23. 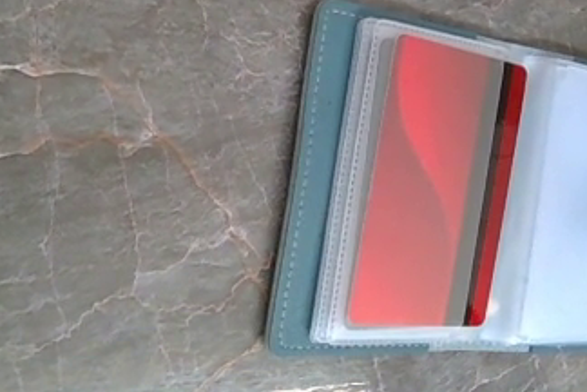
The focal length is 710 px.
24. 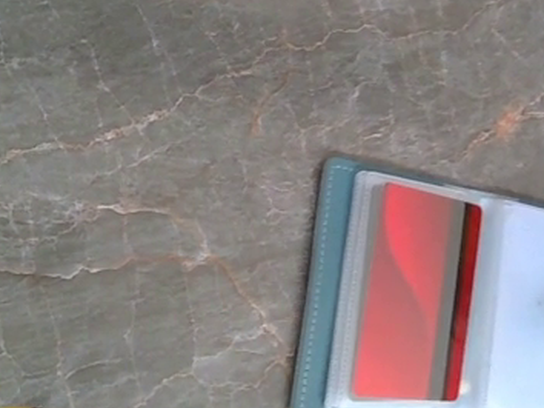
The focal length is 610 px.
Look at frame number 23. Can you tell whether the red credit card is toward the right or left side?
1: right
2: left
1
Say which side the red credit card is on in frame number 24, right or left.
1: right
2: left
1
